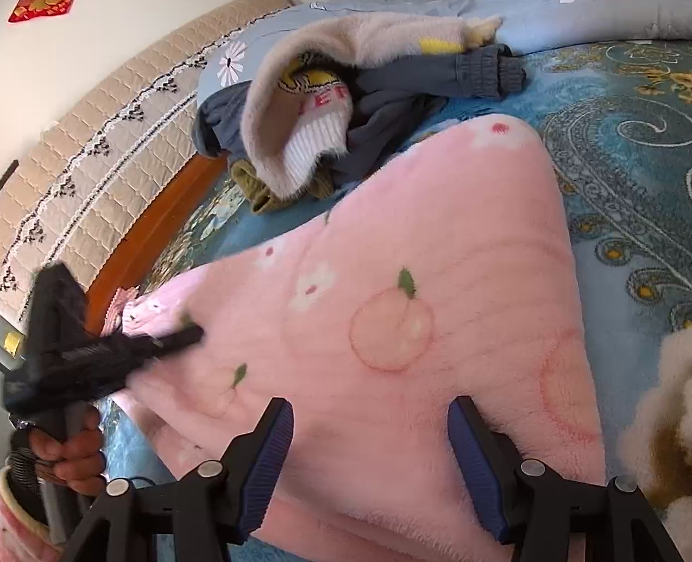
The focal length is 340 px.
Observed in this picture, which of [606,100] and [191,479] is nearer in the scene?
[191,479]

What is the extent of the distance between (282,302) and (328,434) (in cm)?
10.2

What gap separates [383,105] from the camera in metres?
0.338

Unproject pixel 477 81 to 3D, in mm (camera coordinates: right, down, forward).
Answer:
(133, -217, 288)

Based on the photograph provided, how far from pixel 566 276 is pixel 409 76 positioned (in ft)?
1.031

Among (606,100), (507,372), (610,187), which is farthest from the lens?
(606,100)

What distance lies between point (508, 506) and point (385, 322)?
0.097 metres

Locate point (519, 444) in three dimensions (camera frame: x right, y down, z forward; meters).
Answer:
(0.055, 0.051, 0.086)

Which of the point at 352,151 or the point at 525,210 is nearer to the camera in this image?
the point at 525,210

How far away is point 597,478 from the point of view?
0.066 meters

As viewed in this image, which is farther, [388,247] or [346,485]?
[388,247]

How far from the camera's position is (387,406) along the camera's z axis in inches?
4.95

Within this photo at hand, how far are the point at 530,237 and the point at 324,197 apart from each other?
310 millimetres

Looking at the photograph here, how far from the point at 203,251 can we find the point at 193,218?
13.59 inches

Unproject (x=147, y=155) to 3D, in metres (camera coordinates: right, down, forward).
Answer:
(-0.631, -0.413, 0.870)

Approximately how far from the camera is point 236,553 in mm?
148

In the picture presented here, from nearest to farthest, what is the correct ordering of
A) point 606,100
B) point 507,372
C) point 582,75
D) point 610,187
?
point 507,372 → point 610,187 → point 606,100 → point 582,75

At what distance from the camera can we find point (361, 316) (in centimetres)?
15.8

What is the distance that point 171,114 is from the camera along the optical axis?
0.910 meters

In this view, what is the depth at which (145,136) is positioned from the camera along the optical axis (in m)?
0.857

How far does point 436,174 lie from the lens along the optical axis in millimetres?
158

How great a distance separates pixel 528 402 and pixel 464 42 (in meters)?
0.358

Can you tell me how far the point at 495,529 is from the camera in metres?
0.056
